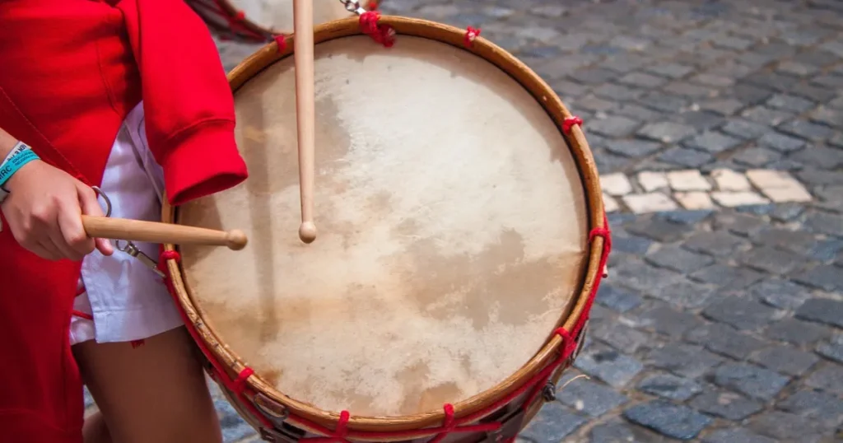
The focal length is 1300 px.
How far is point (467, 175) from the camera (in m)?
1.329
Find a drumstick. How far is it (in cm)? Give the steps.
Position in the image: (161, 232)
Edge pixels: (81, 224), (245, 240)
Apparent span = √((245 - 81)² + (240 - 224)²) = 165 px
Actual span ≈ 13.6 cm
Distance from the camera = focal length · actual span / apparent span = 1300 · 13.6 / 165 = 107.2 cm
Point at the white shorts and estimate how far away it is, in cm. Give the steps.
Position in the image: (122, 273)
Edge pixels: (117, 341), (139, 104)
Apparent span = √((139 - 117)² + (341 - 104)²) = 238 px
Actual span ≈ 22.3 cm
Distance from the camera = focal length · actual span / apparent span = 1300 · 22.3 / 238 = 121.8 cm
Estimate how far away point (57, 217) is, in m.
1.086
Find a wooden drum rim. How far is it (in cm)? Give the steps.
Position in the image: (573, 305)
Edge pixels: (293, 420), (519, 62)
Apparent span = √((519 - 293)² + (420 - 62)²) = 423 px
Actual span ≈ 41.9 cm
Distance from the camera = focal length · actual span / apparent span = 1300 · 41.9 / 423 = 128.8 cm
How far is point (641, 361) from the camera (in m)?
1.992
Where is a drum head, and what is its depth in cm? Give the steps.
Position in the image: (394, 231)
Edge pixels: (222, 339), (556, 127)
Apparent span = √((556 - 222)² + (339 - 127)²) = 396 px
Actual span ≈ 39.5 cm
Distance from the camera = focal length · actual span / apparent span = 1300 · 39.5 / 396 = 129.7 cm
